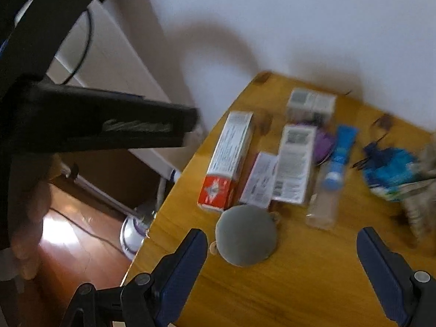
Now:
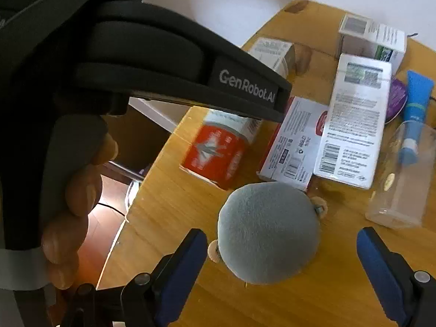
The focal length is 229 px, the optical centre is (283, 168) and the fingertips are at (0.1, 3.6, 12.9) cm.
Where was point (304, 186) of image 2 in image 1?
[266, 206]
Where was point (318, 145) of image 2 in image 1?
[272, 181]
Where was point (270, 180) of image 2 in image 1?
[246, 204]
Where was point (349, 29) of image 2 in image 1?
[294, 101]
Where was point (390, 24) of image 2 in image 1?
[327, 90]
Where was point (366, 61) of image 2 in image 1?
[300, 127]
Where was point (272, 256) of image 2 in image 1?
[247, 246]
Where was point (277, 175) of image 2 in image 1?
[250, 200]
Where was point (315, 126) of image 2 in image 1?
[272, 169]
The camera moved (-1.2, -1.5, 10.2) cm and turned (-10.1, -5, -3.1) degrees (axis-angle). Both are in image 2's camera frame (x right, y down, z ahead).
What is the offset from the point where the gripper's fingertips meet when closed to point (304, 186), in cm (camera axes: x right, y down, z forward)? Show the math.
Same point in image 1: (266, 206)
Lens distortion: small
With the camera's turn undone = (266, 206) rotated by (10.1, 5, 3.1) degrees = (285, 165)
Shift in y = 165 − 186 = -21 px
Pixels from centre = 165 − 168 = -3 px
Depth = (focal length × move down − pixels from centre × move ahead) / shift = (229 × (-1.5) − (-3) × 10.2) / (-21) = (-343.5 − (-30.6)) / (-21) = -312.9 / (-21) = 14.9 cm
Right of the camera = (x − centre x) × depth / focal length = (304 − 283) × 14.9 / 229 = 1.4 cm
Down from the camera = (y − centre y) × depth / focal length = (186 − 168) × 14.9 / 229 = 1.2 cm
Offset = (right, down, depth) − fingertips = (1.4, 1.2, 14.9) − (0.1, 3.6, 12.9) = (1.3, -2.4, 2.0) cm
Would closing now pinch that exact spot? no
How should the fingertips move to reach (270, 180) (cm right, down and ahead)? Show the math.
Same point in image 1: (246, 204)
Lens distortion: small
With the camera's turn undone = (246, 204) rotated by (10.1, 5, 3.1) degrees = (266, 162)
Shift in y = 162 − 180 = -18 px
Pixels from centre = 162 − 168 = -6 px
Depth = (focal length × move down − pixels from centre × move ahead) / shift = (229 × (-1.5) − (-6) × 10.2) / (-18) = (-343.5 − (-61.2)) / (-18) = -282.3 / (-18) = 15.7 cm
Right of the camera = (x − centre x) × depth / focal length = (270 − 283) × 15.7 / 229 = -0.9 cm
Down from the camera = (y − centre y) × depth / focal length = (180 − 168) × 15.7 / 229 = 0.8 cm
Offset = (right, down, depth) − fingertips = (-0.9, 0.8, 15.7) − (0.1, 3.6, 12.9) = (-1.0, -2.8, 2.8) cm
Would closing now pinch that exact spot? no
